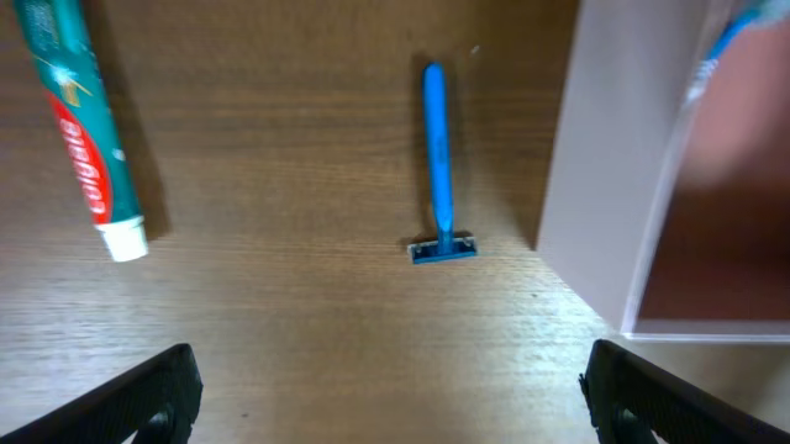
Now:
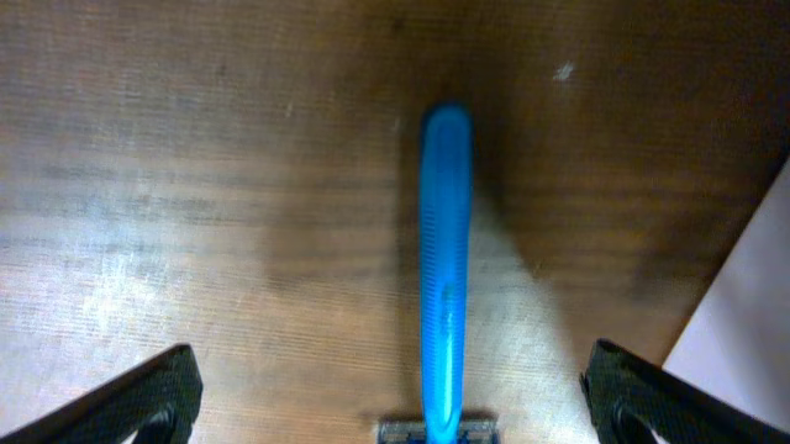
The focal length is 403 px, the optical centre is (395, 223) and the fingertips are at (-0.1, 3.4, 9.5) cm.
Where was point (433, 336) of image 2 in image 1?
[435, 165]
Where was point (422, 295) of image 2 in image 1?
[428, 148]
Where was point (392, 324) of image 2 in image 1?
[413, 179]
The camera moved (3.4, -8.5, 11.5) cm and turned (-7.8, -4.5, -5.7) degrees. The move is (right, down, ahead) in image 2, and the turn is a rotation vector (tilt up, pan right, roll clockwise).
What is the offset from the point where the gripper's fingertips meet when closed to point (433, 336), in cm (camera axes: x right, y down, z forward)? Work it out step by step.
Match in image 1: (435, 165)
Lens distortion: small
Without the rotation = (435, 165) rotated by (7.8, 4.5, 5.7) degrees = (478, 113)
Parallax in y = 113 - 336 = -223 px
Pixels from centre = 113 - 223 = -110 px
Depth = (focal length * move down - pixels from centre * move ahead) / parallax = (403 * (-8.5) - (-110) * 11.5) / (-223) = (-3425.5 - (-1265)) / (-223) = -2160.5 / (-223) = 9.7 cm
Right of the camera = (x - centre x) * depth / focal length = (433 - 395) * 9.7 / 403 = 0.9 cm
Down from the camera = (y - centre y) * depth / focal length = (336 - 223) * 9.7 / 403 = 2.7 cm
From the fingertips = (right, down, depth) - fingertips = (0.9, 2.7, 9.7) - (-0.1, 3.4, 9.5) = (1.0, -0.7, 0.2) cm
Between the fingers? yes
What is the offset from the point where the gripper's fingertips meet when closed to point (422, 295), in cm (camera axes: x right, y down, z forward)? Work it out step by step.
Match in image 1: (428, 148)
Lens distortion: small
Without the rotation = (428, 148) rotated by (7.8, 4.5, 5.7) degrees = (472, 94)
Parallax in y = 94 - 295 = -201 px
Pixels from centre = 94 - 223 = -129 px
Depth = (focal length * move down - pixels from centre * move ahead) / parallax = (403 * (-8.5) - (-129) * 11.5) / (-201) = (-3425.5 - (-1483.5)) / (-201) = -1942 / (-201) = 9.7 cm
Right of the camera = (x - centre x) * depth / focal length = (422 - 395) * 9.7 / 403 = 0.6 cm
Down from the camera = (y - centre y) * depth / focal length = (295 - 223) * 9.7 / 403 = 1.7 cm
From the fingertips = (right, down, depth) - fingertips = (0.6, 1.7, 9.7) - (-0.1, 3.4, 9.5) = (0.7, -1.7, 0.2) cm
Between the fingers? maybe
